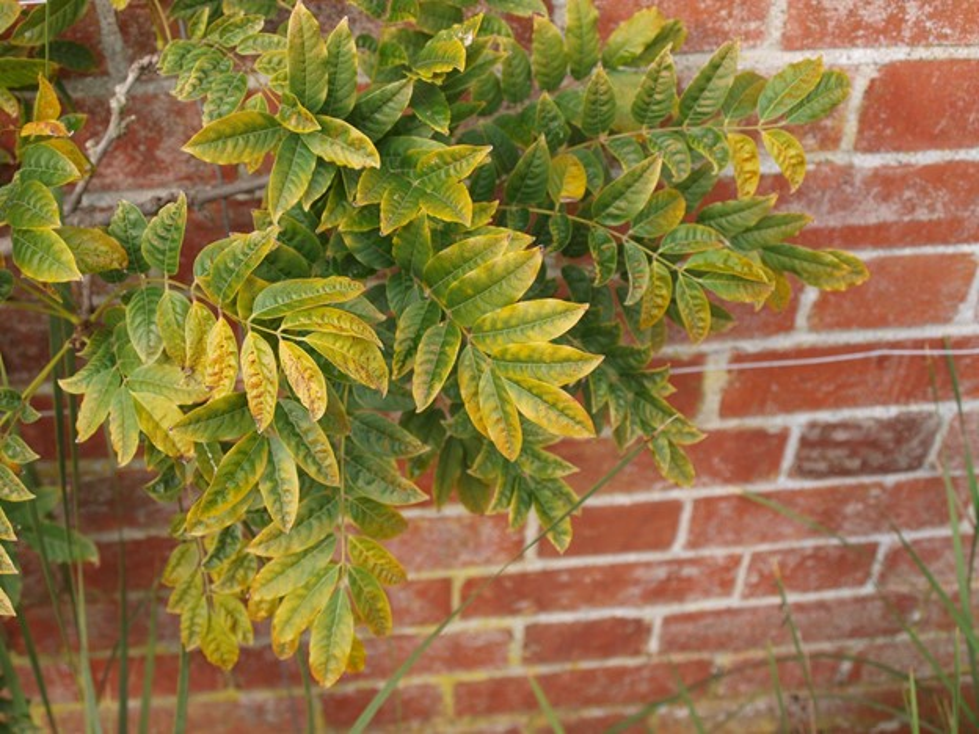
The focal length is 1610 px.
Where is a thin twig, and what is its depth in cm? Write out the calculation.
Location: (112, 126)
Edge pixels: (66, 217), (151, 54)
Size in the image = √((151 − 66)² + (217 − 54)²) = 184 px
Actual size ≈ 12.6 cm
Distance = focal length × actual size ÷ size in the image = 1610 × 12.6 ÷ 184 = 110.2 cm
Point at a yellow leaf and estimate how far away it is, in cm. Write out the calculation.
Location: (259, 378)
Edge pixels: (253, 331), (264, 428)
Size in the image = √((264 − 253)² + (428 − 331)²) = 98 px
Actual size ≈ 5.8 cm
Distance = focal length × actual size ÷ size in the image = 1610 × 5.8 ÷ 98 = 95.3 cm
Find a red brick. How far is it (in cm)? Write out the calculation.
Location: (819, 510)
Edge pixels: (691, 526), (945, 504)
Size in the image = √((945 − 691)² + (526 − 504)²) = 255 px
Actual size ≈ 24.0 cm
Distance = focal length × actual size ÷ size in the image = 1610 × 24.0 ÷ 255 = 151.5 cm
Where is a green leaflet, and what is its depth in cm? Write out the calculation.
Location: (303, 295)
Edge pixels: (251, 308), (363, 286)
Size in the image = √((363 − 251)² + (308 − 286)²) = 114 px
Actual size ≈ 6.8 cm
Distance = focal length × actual size ÷ size in the image = 1610 × 6.8 ÷ 114 = 96.0 cm
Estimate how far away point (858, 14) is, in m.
1.224
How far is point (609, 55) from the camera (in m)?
1.155
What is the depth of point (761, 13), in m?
1.220
